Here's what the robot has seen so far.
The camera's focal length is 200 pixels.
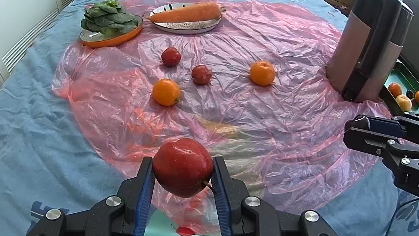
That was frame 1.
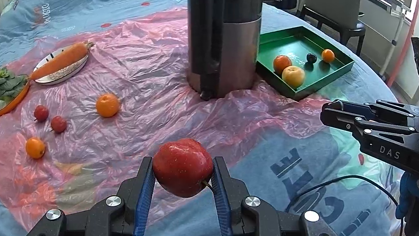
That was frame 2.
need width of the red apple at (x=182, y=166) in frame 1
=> Approximately 0.032 m.
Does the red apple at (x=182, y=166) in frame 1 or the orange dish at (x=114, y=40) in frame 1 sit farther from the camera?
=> The orange dish is the farther one.
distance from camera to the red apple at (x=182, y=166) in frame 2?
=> Somewhere near 0.101 m.
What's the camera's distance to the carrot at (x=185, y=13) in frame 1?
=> The depth is 0.467 m.
